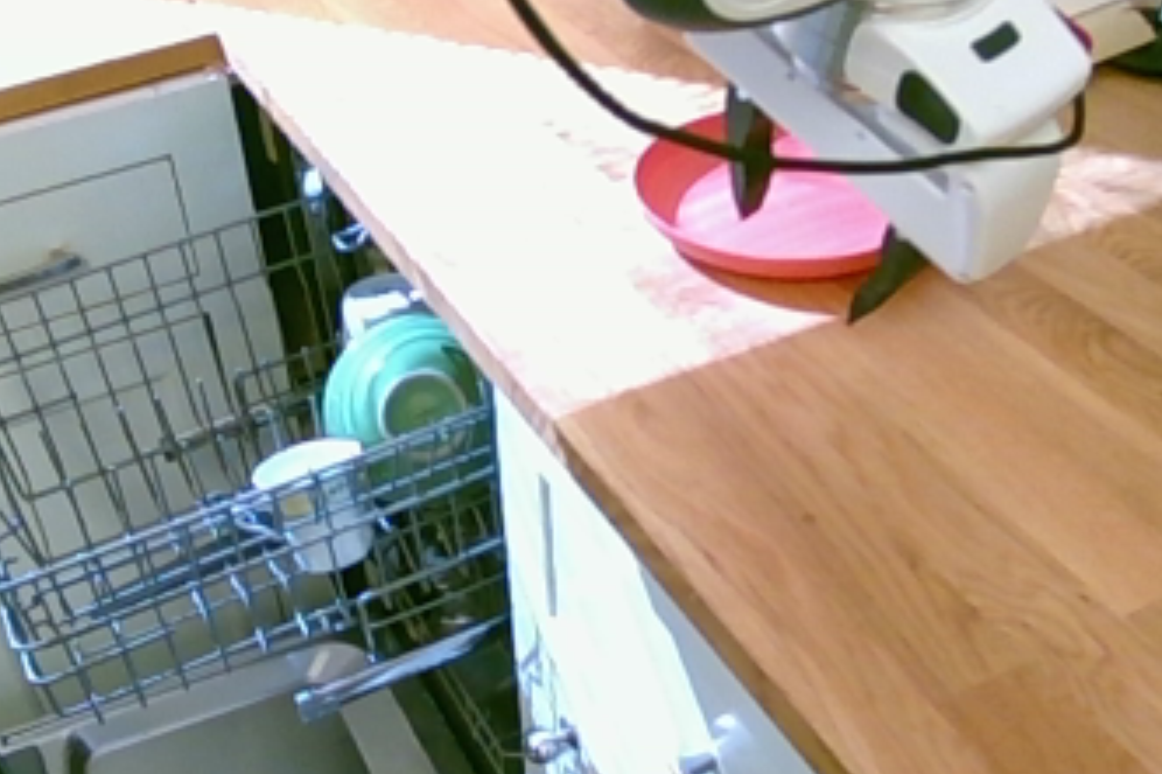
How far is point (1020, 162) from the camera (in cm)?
54.9
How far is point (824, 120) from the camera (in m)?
0.62
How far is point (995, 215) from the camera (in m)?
0.56
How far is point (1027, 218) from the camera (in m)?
0.58
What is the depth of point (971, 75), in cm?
52.6
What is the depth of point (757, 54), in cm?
64.0
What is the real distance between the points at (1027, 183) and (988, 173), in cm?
2.4
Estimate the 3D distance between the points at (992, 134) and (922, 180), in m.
0.06
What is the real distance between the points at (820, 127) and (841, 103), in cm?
2.3
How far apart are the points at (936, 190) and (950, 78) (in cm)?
6.9
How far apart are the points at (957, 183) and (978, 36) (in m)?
0.06
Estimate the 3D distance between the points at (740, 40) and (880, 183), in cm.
9.8
